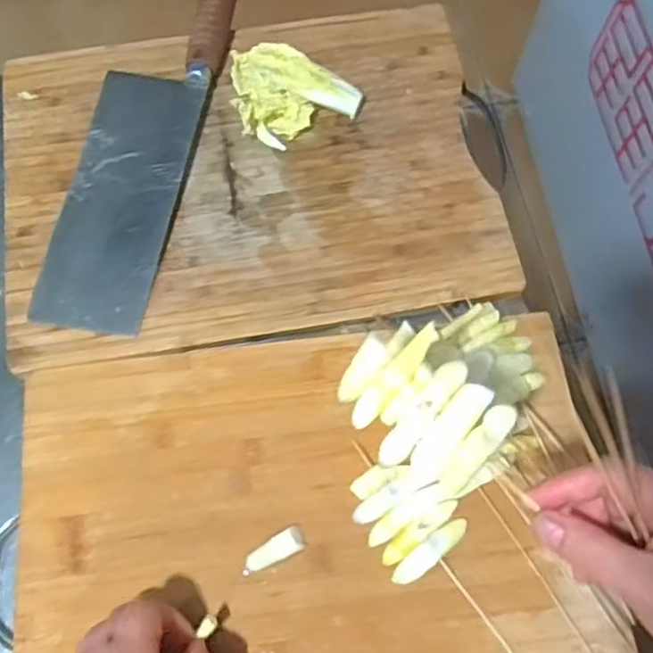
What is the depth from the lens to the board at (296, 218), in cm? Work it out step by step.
Opposite edges: (6, 267), (498, 194)
Real span across the view: about 40.5 cm
Apparent span = sqrt((498 - 6)^2 + (267 - 194)^2) = 497 px
Focal length: about 690 px
Distance = focal length * real span / apparent span = 690 * 40.5 / 497 = 56.2 cm
